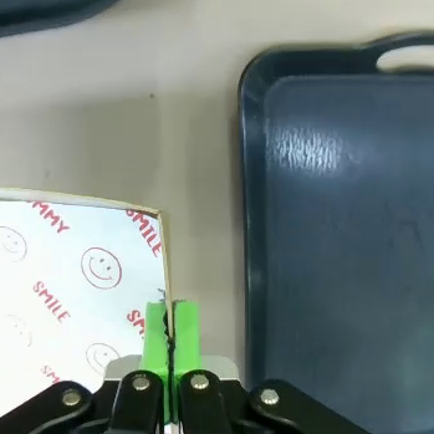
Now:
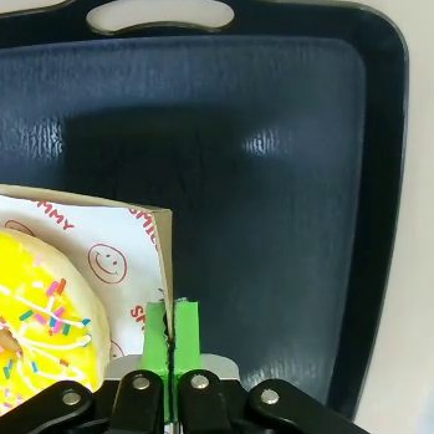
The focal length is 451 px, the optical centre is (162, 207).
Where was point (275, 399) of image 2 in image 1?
on the gripper
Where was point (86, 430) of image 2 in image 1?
on the gripper
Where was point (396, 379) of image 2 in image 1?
out of view
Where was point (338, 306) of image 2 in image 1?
out of view
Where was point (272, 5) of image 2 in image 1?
out of view
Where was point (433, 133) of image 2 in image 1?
out of view
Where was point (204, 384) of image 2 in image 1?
on the gripper
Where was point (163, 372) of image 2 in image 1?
on the gripper
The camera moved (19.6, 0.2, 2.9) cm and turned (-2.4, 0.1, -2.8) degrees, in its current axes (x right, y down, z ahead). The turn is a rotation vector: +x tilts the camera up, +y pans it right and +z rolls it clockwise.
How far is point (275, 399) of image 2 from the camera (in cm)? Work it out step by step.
Match in image 1: it moves with the camera, so can't triangulate
Depth ≈ 9.4 cm
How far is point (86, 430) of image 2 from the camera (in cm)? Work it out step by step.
Match in image 1: it moves with the camera, so can't triangulate
Depth ≈ 9.4 cm
